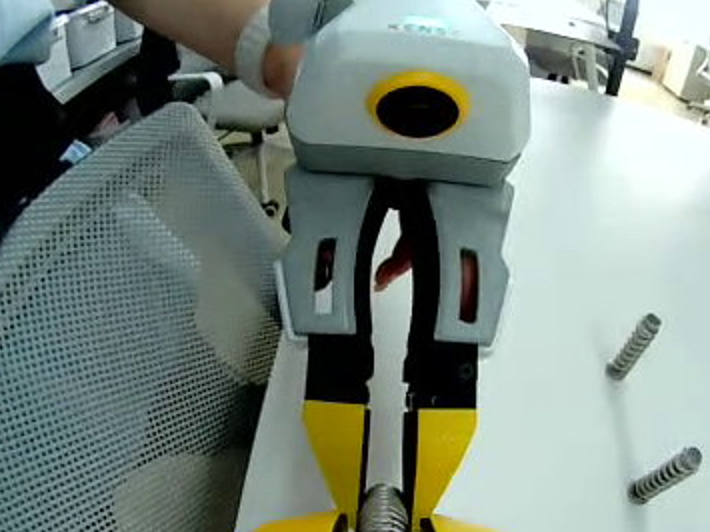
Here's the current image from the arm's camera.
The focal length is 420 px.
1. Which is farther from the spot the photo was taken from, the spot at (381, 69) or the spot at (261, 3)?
spot at (261, 3)
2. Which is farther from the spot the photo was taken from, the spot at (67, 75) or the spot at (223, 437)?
spot at (67, 75)
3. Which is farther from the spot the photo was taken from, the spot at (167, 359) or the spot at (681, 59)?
spot at (681, 59)
